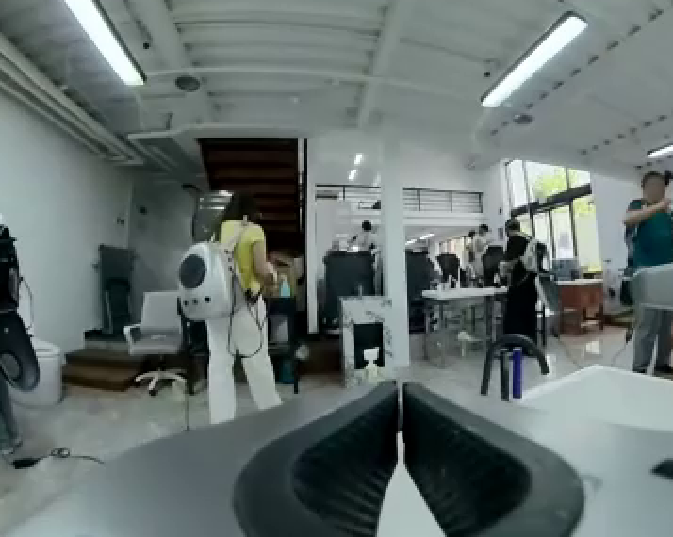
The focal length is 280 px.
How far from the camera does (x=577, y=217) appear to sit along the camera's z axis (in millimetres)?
4661

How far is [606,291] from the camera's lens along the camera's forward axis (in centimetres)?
434.7

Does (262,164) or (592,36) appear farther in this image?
(262,164)

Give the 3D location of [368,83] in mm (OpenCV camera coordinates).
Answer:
(238, -1686, 2277)

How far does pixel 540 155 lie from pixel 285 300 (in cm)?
400.2

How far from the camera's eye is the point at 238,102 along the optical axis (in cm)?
281.8

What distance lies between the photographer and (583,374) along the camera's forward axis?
885 millimetres

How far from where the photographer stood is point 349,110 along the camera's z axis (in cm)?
296.3

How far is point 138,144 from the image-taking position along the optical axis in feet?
10.041

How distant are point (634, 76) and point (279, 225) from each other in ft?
15.997

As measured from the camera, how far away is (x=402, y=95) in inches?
103.00

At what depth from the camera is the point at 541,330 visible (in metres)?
3.025

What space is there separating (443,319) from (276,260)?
2072 mm

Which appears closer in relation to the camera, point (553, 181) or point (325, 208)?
point (325, 208)

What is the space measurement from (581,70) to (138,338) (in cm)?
503.9

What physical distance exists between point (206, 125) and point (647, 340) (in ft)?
15.440

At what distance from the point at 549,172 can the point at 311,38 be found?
575.6 cm

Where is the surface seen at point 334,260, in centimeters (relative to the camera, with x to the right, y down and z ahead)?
(-2.5, -8.6, 332.5)

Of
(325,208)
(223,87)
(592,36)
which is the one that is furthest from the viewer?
(325,208)

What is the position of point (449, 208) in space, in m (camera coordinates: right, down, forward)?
(2.433, -1.309, 5.723)

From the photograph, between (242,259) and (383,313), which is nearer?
(242,259)

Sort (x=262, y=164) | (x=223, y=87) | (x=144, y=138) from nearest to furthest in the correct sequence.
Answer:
(x=223, y=87) < (x=144, y=138) < (x=262, y=164)

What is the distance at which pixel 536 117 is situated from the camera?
7.851 ft
